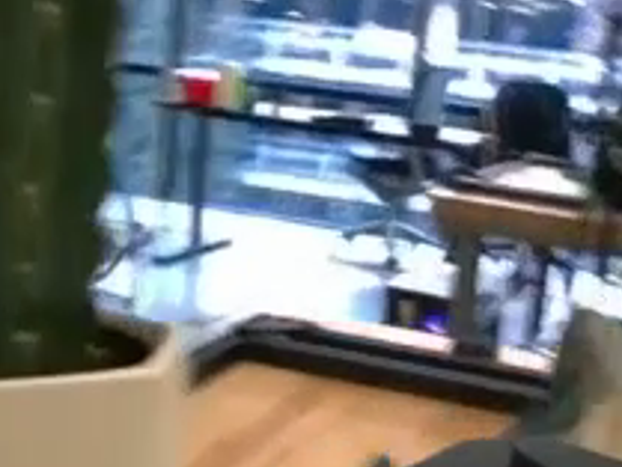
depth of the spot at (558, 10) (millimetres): 4734
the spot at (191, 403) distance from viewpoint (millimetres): 731
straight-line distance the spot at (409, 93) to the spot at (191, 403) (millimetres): 4396
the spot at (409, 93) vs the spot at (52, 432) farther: spot at (409, 93)
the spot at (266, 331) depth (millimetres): 875
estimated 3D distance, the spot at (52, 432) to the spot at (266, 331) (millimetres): 528
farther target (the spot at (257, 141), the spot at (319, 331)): spot at (257, 141)
